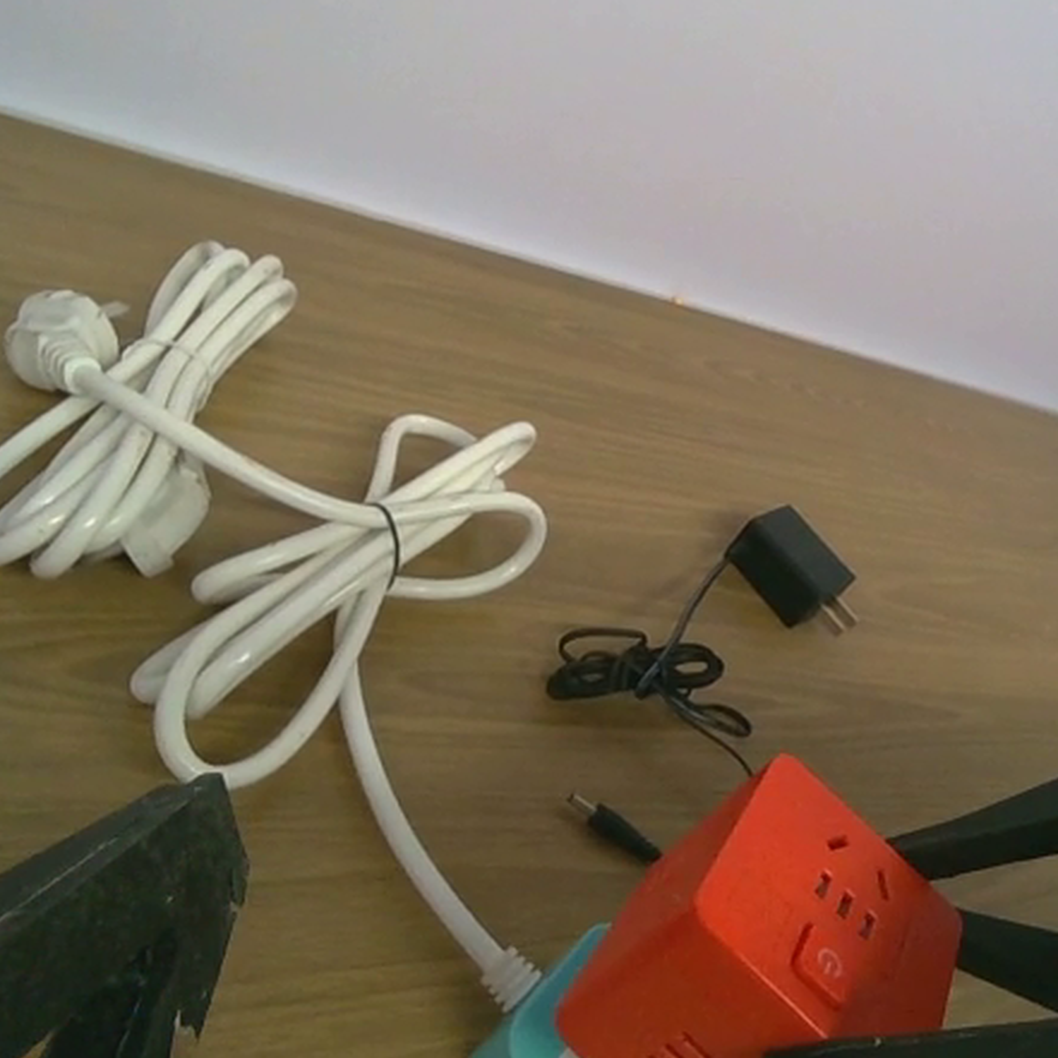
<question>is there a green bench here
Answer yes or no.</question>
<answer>no</answer>
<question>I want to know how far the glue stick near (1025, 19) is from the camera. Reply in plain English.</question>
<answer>I can't tell, because I don't see any glue stick.</answer>
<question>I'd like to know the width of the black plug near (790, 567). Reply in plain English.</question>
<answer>I'd put it at 0.039 metres.</answer>
